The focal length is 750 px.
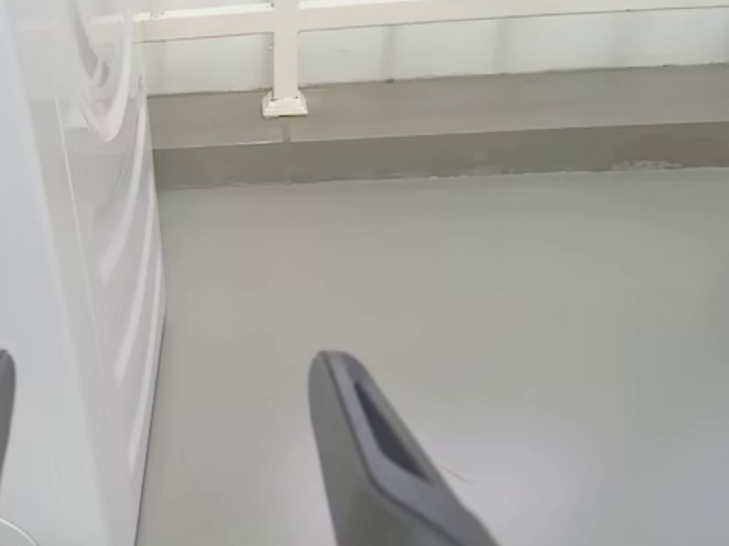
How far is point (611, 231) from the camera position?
1136 mm

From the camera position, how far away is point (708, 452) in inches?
30.85

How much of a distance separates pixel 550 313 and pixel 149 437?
49.4cm

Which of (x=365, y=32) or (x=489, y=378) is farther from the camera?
(x=365, y=32)

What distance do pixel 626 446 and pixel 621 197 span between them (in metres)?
0.531

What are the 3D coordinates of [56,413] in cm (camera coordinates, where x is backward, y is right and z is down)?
(-43.6, -18.8, 9.0)

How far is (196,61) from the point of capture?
1.293 m

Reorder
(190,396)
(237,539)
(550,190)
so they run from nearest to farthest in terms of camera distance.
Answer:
(237,539) → (190,396) → (550,190)

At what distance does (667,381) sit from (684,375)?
0.86 inches

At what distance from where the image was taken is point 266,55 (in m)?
1.312

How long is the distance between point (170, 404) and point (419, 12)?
31.54 inches

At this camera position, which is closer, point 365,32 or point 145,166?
point 145,166

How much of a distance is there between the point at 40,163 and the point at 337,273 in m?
0.669

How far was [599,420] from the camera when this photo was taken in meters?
0.808

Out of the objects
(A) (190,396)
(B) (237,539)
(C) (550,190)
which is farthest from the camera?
(C) (550,190)

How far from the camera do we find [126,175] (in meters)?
0.626

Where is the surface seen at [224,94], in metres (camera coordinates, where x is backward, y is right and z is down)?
(-1.345, -0.250, -0.327)

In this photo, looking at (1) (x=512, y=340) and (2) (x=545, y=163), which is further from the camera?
(2) (x=545, y=163)

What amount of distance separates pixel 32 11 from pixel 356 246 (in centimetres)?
74.7

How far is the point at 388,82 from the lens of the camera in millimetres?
1451

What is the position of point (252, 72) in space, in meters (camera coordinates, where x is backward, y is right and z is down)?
(-1.325, -0.194, -0.359)

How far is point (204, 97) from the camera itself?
4.375 feet

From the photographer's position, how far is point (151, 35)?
1.175 m
